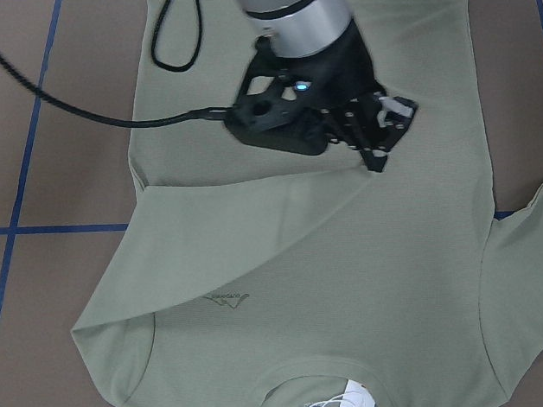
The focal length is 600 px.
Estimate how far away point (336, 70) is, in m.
0.461
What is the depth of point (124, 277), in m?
0.777
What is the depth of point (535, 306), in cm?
79.6
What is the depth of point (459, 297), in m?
0.797
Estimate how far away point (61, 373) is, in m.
0.739
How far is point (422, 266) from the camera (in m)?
0.811
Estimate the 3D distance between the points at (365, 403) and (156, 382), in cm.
25.7
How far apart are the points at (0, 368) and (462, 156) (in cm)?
66.8
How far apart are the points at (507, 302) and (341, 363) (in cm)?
23.3
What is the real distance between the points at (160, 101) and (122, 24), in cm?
16.4
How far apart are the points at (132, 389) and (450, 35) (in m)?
0.685
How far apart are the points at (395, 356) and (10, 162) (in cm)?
60.0
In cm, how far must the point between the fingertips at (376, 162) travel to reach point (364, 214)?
24.7
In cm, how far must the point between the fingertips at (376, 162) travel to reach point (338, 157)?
27.3
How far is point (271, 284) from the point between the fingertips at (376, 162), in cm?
28.5
